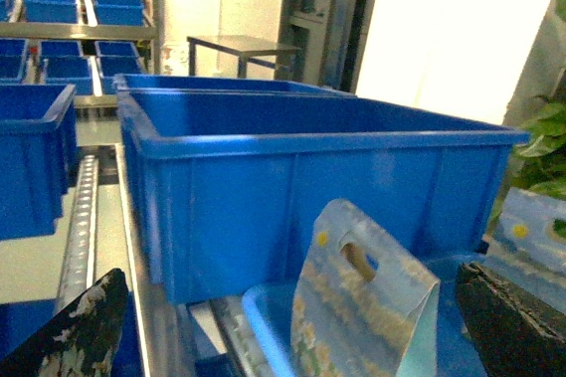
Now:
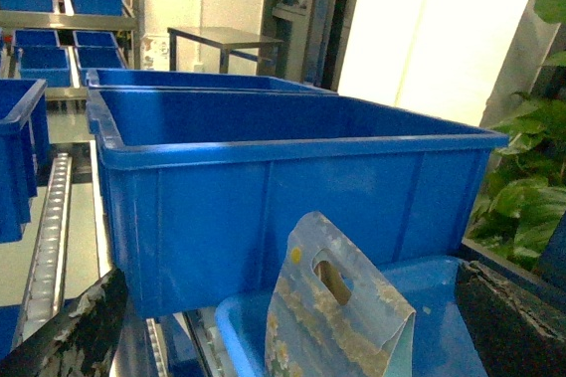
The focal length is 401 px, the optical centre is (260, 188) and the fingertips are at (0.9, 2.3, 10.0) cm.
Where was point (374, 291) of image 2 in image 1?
[399, 266]
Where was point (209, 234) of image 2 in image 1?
[237, 223]
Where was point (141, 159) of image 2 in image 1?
[176, 149]
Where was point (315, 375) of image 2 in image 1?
[342, 351]
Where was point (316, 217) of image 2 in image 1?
[342, 203]
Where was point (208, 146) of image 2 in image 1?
[238, 138]
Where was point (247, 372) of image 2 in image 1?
[274, 353]
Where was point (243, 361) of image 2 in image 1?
[270, 343]
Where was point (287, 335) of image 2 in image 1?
[314, 316]
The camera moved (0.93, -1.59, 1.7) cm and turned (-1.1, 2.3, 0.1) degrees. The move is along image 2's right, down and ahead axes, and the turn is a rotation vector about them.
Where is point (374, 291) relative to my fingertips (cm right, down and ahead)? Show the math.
Match in image 1: (399, 266)
Lens distortion: small
With the camera's turn undone = (399, 266) rotated by (1.1, -2.3, -0.1) degrees = (381, 257)
Shift in y = 257 − 291 = -34 px
Pixels from centre = 257 − 188 = 69 px
Depth = (focal length × move down − pixels from centre × move ahead) ÷ shift = (401 × (-1.59) − 69 × 1.7) ÷ (-34) = (-637.59 − 117.3) ÷ (-34) = -754.89 ÷ (-34) = 22.2 cm
Right of the camera = (x − centre x) × depth ÷ focal length = (374 − 260) × 22.2 ÷ 401 = 6.3 cm
Down from the camera = (y − centre y) × depth ÷ focal length = (291 − 188) × 22.2 ÷ 401 = 5.7 cm
From the fingertips = (right, down, depth) − fingertips = (6.3, 5.7, 22.2) − (0.9, 2.3, 10.0) = (5.4, 3.4, 12.2) cm
Between the fingers? no
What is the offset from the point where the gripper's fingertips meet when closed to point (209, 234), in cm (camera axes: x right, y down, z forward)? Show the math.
Match in image 1: (237, 223)
Lens distortion: small
With the camera's turn undone = (237, 223) rotated by (1.1, -2.3, -0.1) degrees = (221, 215)
Shift in y = 215 − 234 = -19 px
Pixels from centre = 215 − 188 = 27 px
Depth = (focal length × move down − pixels from centre × move ahead) ÷ shift = (401 × (-1.59) − 27 × 1.7) ÷ (-19) = (-637.59 − 45.9) ÷ (-19) = -683.49 ÷ (-19) = 36.0 cm
Right of the camera = (x − centre x) × depth ÷ focal length = (209 − 260) × 36.0 ÷ 401 = -4.6 cm
Down from the camera = (y − centre y) × depth ÷ focal length = (234 − 188) × 36.0 ÷ 401 = 4.1 cm
From the fingertips = (right, down, depth) − fingertips = (-4.6, 4.1, 36.0) − (0.9, 2.3, 10.0) = (-5.5, 1.8, 26.0) cm
Between the fingers? no
